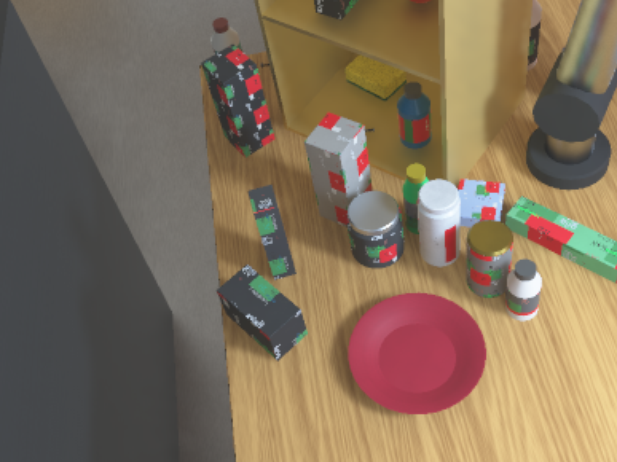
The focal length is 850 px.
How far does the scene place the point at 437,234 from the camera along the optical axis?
51.26 inches

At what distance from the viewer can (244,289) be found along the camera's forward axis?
1314mm

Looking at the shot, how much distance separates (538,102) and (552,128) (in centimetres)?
5.4

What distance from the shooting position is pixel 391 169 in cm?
149.9

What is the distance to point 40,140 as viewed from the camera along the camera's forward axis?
158.8cm

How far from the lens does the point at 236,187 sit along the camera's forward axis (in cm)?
153.7

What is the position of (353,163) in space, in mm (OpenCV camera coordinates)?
(69, -107, 1343)

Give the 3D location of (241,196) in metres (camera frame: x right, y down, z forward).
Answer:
(-0.120, -0.061, 1.522)

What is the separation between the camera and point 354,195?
139.6cm

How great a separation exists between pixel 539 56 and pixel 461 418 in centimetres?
74.9

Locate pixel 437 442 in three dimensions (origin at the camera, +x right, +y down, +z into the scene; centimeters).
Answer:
(18.0, 29.6, 120.7)

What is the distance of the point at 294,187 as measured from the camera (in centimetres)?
151.8

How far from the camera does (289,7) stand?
4.536 ft

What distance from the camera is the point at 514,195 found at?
144.0 cm

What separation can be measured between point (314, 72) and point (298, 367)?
1.909 ft
